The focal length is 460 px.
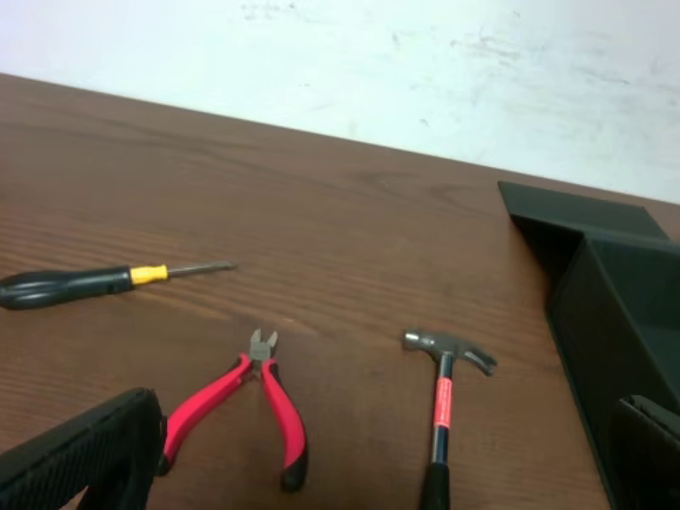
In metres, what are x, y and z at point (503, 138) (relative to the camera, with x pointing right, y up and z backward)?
(0.211, 0.151, -0.574)

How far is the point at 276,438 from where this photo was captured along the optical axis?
0.866ft

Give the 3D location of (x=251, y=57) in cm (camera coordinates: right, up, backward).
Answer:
(-10.4, 23.6, -56.2)

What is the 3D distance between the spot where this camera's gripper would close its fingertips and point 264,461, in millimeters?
183

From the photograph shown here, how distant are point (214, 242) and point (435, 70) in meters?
0.33

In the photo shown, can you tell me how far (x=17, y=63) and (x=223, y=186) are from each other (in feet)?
1.18

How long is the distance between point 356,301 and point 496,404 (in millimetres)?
129

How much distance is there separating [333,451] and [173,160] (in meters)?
0.37

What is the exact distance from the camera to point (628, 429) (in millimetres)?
83

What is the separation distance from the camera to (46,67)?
2.005ft

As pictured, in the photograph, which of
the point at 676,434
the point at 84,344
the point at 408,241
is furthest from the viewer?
the point at 408,241

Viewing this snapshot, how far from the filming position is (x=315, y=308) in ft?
1.15

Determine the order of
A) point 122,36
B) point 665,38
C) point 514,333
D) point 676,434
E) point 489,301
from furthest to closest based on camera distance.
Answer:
point 122,36, point 665,38, point 489,301, point 514,333, point 676,434

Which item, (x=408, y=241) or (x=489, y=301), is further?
(x=408, y=241)

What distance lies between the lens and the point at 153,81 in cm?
60.0

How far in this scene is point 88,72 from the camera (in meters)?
0.61

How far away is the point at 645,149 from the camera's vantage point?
553 mm

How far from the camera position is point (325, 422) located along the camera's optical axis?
0.27 metres

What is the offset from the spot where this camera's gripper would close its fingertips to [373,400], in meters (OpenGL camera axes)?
(0.012, -0.058, -0.195)

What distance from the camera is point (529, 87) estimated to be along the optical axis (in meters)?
0.53

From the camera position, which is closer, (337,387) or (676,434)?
(676,434)

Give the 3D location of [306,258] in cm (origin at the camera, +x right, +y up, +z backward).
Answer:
(-2.7, -0.3, -39.9)

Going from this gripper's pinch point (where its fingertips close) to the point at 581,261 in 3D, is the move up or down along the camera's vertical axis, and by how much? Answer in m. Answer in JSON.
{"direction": "up", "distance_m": 0.029}

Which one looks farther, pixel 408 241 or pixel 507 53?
pixel 507 53

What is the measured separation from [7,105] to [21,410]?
440mm

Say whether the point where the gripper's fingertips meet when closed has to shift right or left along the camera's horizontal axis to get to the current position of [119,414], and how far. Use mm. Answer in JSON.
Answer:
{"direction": "left", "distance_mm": 48}

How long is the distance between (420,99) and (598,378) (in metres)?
0.40
